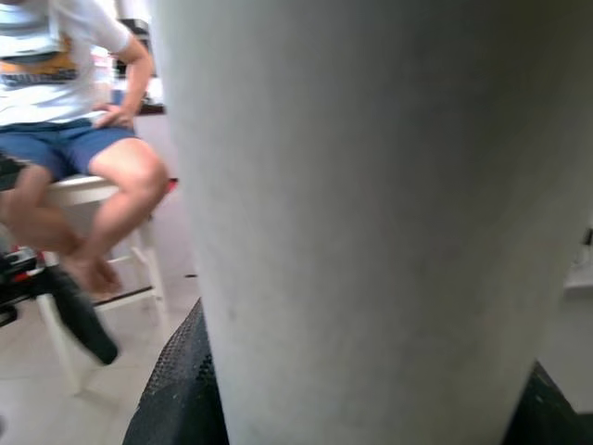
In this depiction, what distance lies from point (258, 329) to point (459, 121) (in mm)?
39

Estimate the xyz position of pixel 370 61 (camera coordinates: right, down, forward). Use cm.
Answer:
(0.8, -1.7, 4.0)

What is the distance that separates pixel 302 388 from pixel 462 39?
51 mm

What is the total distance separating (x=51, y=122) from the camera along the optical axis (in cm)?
93.7

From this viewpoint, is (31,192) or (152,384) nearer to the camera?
(152,384)

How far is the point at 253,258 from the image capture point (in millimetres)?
52

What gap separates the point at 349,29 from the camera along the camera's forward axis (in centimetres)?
3.9

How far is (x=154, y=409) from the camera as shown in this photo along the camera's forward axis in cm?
6.0

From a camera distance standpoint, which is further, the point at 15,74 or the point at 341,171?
the point at 15,74

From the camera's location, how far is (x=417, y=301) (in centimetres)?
5.0

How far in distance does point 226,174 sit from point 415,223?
25mm

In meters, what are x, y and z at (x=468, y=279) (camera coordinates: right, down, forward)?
(0.022, 0.008, 0.049)

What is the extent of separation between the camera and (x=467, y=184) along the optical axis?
0.143ft

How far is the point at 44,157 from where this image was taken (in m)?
0.866

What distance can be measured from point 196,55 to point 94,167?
99.7 cm

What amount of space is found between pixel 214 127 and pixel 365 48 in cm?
2.1

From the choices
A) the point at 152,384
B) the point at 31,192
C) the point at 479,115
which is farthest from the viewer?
the point at 31,192

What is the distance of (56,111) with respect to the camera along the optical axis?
3.104 feet

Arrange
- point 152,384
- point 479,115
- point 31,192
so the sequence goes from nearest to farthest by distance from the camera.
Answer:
point 479,115 < point 152,384 < point 31,192

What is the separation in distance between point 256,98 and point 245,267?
2.3cm

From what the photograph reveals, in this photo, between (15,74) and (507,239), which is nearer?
(507,239)

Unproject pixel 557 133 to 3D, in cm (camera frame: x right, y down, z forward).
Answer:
(3.0, -1.0, 4.3)

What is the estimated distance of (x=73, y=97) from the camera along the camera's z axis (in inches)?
37.97
